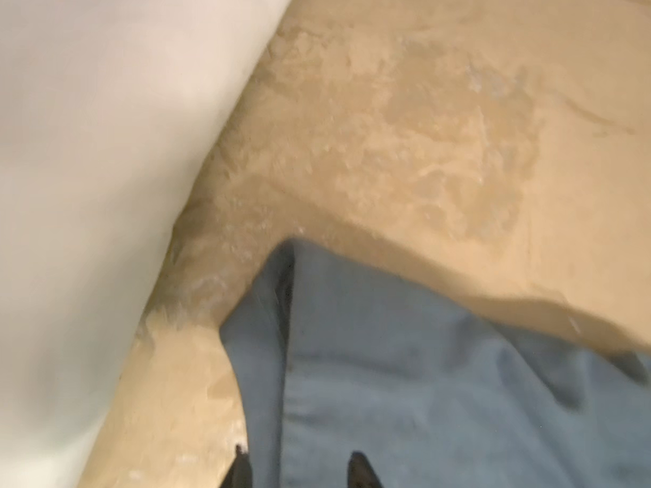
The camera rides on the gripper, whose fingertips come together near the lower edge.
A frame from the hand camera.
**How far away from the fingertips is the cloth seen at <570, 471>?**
13.7 centimetres

